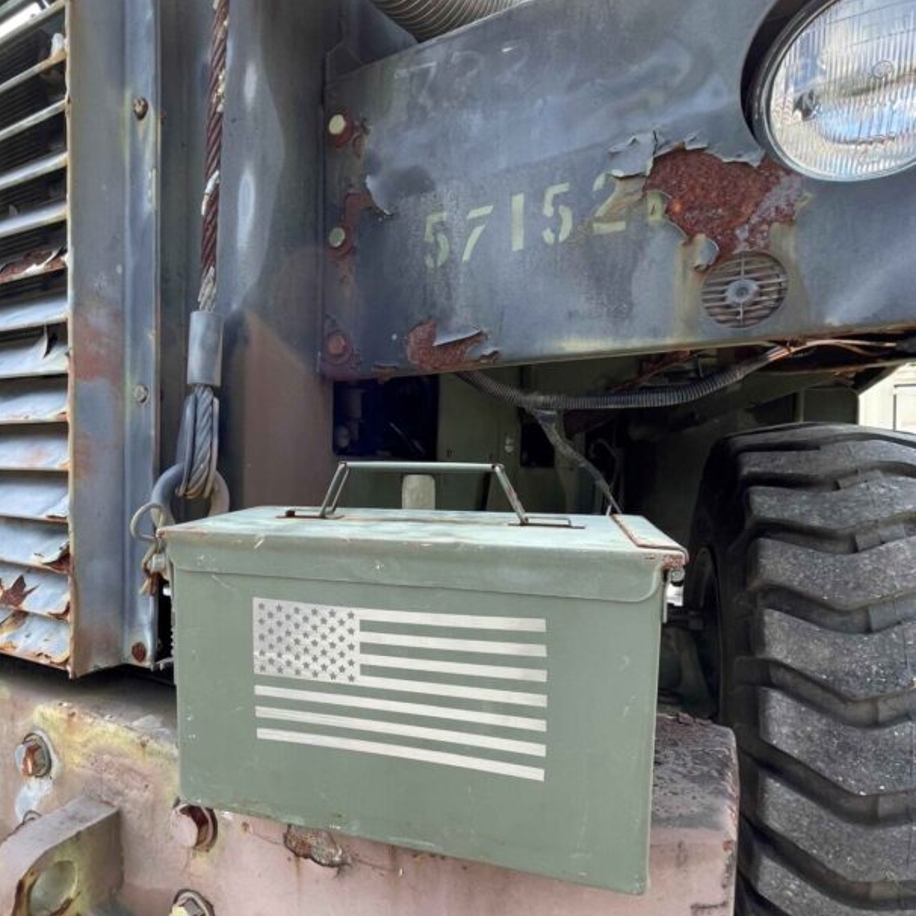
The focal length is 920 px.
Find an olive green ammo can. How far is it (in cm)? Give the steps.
Pixel: (425, 680)
Endpoints: (176, 634), (653, 721)
Size in pixels = sqrt((653 - 176)^2 + (721 - 634)^2) = 485 px
Real size: about 27.1 cm
Distance = focal length * real size / size in pixels = 920 * 27.1 / 485 = 51.4 cm
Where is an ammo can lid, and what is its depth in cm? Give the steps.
Pixel: (436, 549)
Endpoints: (160, 534), (680, 558)
Size in pixels = sqrt((680 - 160)^2 + (558 - 534)^2) = 521 px
Real size: about 28.9 cm
Distance = focal length * real size / size in pixels = 920 * 28.9 / 521 = 51.0 cm
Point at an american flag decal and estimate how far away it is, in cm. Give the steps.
Pixel: (404, 683)
Endpoints: (256, 661), (546, 705)
Size in pixels = sqrt((546 - 256)^2 + (705 - 661)^2) = 293 px
Real size: about 16.5 cm
Distance = focal length * real size / size in pixels = 920 * 16.5 / 293 = 51.8 cm
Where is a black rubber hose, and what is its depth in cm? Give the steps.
Pixel: (622, 398)
Endpoints: (470, 386), (789, 352)
Size in pixels = sqrt((789 - 470)^2 + (386 - 352)^2) = 321 px
Real size: about 30.5 cm
Distance = focal length * real size / size in pixels = 920 * 30.5 / 321 = 87.4 cm
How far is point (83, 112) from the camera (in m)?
0.760
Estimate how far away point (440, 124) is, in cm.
78.6
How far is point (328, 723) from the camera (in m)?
0.537
